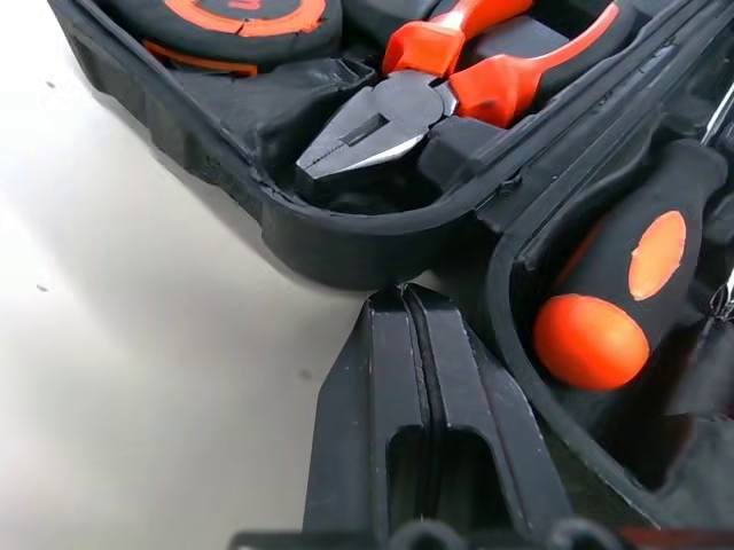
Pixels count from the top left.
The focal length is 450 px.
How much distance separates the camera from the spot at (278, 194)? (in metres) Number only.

0.084

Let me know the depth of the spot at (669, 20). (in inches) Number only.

5.5

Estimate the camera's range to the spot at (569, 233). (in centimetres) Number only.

9.9

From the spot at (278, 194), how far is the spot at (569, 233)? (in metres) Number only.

0.063

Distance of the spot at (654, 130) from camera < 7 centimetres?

no

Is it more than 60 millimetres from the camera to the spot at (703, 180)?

yes

